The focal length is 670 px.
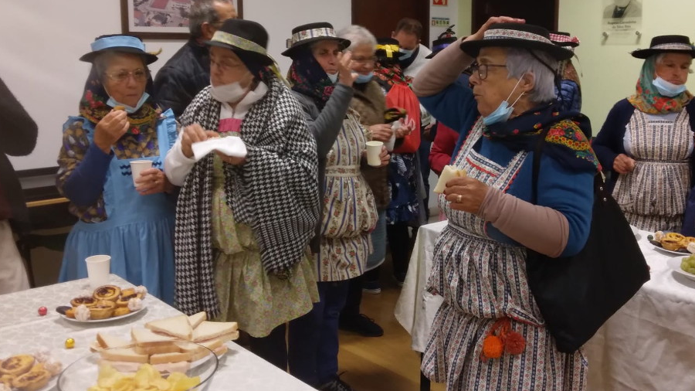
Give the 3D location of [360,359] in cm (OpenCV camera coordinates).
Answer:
(7, 85, 344)

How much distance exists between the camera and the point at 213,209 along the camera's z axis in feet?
6.97

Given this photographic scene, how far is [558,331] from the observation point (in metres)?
1.56

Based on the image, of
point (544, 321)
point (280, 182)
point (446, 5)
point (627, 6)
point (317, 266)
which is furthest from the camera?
point (446, 5)

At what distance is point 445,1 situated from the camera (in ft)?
21.0

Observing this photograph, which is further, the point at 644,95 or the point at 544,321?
the point at 644,95

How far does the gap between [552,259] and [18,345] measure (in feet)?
4.05

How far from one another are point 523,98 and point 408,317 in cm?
156

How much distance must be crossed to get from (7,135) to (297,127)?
39.0 inches

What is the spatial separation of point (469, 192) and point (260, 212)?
2.71ft

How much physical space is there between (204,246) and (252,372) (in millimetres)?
807

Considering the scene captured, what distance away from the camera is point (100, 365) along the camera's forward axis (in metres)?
1.20

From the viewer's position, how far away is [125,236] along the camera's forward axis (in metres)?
2.20

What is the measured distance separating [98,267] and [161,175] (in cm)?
41

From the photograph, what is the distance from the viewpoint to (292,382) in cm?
133

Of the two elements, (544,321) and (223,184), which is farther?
(223,184)

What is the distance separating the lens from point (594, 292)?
1.57 metres

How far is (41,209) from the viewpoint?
351 cm

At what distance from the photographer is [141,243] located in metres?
2.21

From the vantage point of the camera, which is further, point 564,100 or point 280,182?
point 280,182

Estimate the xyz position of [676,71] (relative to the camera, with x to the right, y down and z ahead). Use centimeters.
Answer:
(151, -57, 304)

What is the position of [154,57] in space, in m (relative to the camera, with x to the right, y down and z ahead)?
(-0.65, -0.47, 2.35)

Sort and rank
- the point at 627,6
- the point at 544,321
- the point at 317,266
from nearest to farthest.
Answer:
the point at 544,321
the point at 317,266
the point at 627,6
